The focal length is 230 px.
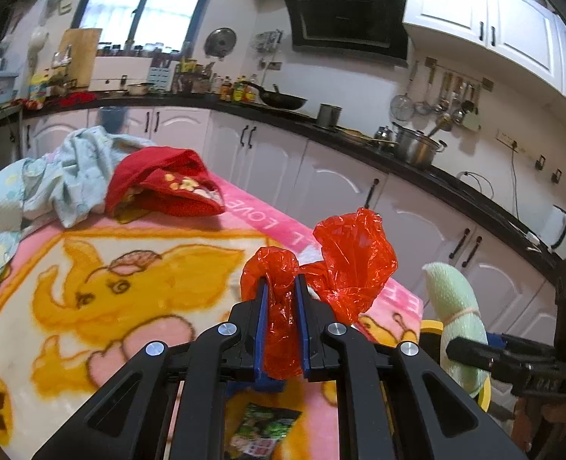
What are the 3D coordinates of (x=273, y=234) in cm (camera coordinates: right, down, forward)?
(-1.9, 0.8, 46.1)

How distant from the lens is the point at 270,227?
1.581ft

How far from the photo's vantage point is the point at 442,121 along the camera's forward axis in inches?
28.73

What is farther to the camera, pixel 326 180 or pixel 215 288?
pixel 326 180

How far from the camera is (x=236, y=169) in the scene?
1351 millimetres

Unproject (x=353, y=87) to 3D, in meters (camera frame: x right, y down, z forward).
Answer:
(0.464, -0.924, 1.270)

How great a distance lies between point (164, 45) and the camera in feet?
4.205

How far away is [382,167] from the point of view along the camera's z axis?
80.2 centimetres

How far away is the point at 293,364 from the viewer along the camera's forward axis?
10.4 cm

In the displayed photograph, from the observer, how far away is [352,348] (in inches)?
2.66

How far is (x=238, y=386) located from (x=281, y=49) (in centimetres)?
214.0

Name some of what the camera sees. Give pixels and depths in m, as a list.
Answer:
- crumpled red plastic bag (333, 261): 0.138 m

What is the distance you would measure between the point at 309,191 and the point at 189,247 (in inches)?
30.55

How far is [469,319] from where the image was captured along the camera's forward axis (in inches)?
5.22

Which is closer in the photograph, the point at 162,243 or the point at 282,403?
the point at 282,403

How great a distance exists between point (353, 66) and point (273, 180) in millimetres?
984

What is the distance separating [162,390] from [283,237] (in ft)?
1.349

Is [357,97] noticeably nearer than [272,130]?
No
